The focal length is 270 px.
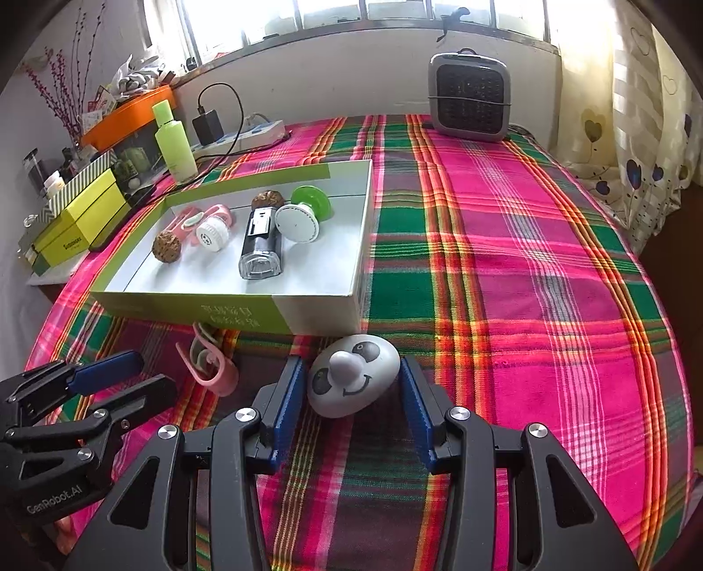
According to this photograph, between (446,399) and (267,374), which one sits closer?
(446,399)

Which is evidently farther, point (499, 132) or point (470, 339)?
point (499, 132)

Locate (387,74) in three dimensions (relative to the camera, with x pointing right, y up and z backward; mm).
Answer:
(82, 469, -429)

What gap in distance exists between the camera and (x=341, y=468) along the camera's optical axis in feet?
0.334

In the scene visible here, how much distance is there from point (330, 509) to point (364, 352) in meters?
0.074

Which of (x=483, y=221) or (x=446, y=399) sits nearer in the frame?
(x=446, y=399)

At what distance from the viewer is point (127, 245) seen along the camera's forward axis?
204mm

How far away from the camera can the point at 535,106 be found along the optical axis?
1.288 feet

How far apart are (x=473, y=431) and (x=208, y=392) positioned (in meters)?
0.136

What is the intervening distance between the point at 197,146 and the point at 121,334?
474 millimetres

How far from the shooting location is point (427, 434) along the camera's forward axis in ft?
0.232

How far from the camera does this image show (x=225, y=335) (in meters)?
0.155

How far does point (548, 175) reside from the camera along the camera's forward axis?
0.792 feet

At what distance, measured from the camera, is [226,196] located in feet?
0.803

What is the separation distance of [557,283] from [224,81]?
74.9 cm

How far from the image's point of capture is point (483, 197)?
0.701 ft

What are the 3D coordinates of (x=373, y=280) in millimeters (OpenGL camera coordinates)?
(15, 9, -167)

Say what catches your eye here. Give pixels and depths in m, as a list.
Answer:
- panda toy [352, 378]: 0.108 m
